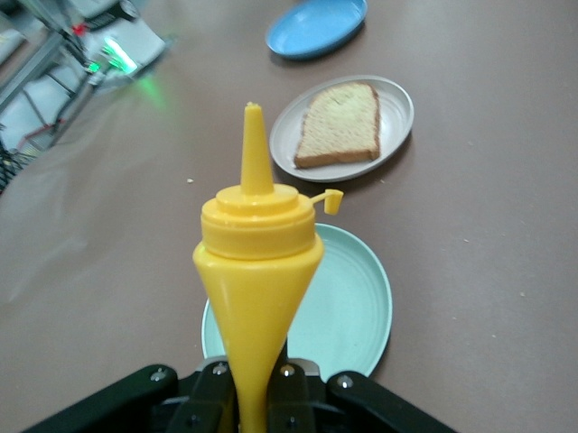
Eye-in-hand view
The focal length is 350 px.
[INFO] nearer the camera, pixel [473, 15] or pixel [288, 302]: pixel [288, 302]
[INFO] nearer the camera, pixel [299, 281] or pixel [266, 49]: pixel [299, 281]
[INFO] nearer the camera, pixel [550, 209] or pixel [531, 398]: pixel [531, 398]
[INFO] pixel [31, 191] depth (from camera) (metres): 0.740
